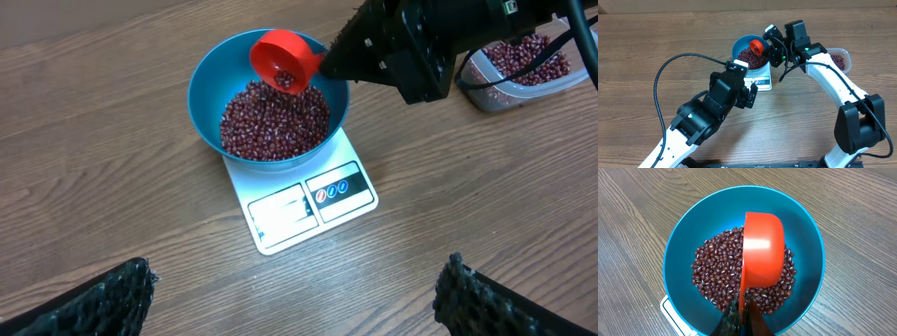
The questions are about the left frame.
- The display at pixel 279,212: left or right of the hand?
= left
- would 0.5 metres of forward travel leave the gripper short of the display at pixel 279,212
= No.
